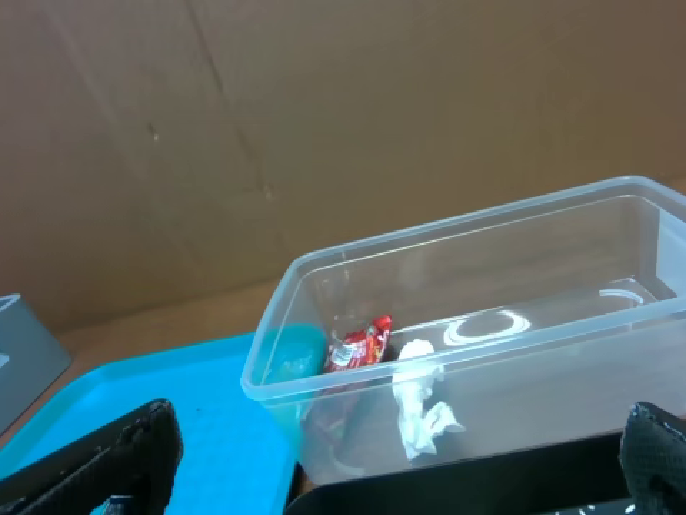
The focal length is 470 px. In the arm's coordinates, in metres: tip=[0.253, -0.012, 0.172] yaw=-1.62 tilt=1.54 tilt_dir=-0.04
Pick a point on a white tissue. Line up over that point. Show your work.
White tissue: at (423, 427)
Going straight down, the gripper lands: below the picture
Offset right in the picture: about -0.024 m
Offset up in the picture: about 0.141 m
Picture right, in the arm's axes = (cos(yaw), sin(yaw)) = (cos(-1.62), sin(-1.62)) = (-0.049, -0.999)
Picture up, in the arm's axes = (-sin(yaw), cos(yaw)) = (0.999, -0.049)
Move = offset right * picture right + offset up * picture up = -0.024 * (-0.049, -0.999) + 0.141 * (0.999, -0.049) = (0.142, 0.017) m
New position = tip + move = (0.253, -0.012) + (0.142, 0.017) = (0.395, 0.005) m
Distance to move = sqrt(0.142^2 + 0.017^2) = 0.143 m
Lined up to begin with (within 0.02 m)? 0.143 >= 0.02, so no
